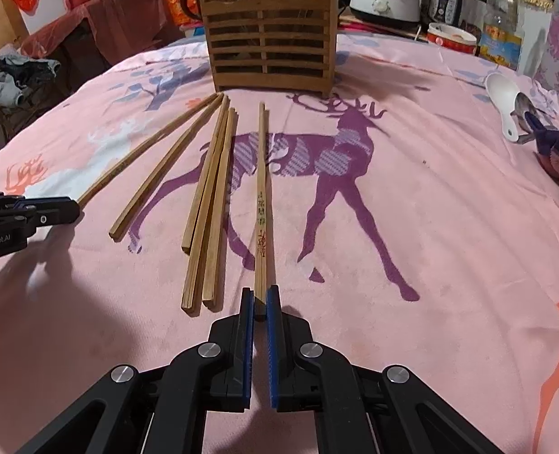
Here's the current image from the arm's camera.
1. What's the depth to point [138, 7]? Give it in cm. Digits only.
125.7
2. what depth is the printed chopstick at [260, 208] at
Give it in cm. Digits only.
17.3
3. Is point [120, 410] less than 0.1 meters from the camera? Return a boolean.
true
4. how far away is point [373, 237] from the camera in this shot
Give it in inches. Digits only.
6.0
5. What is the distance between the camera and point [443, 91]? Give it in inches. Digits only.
11.7
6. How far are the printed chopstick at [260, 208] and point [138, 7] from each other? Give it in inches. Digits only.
81.0
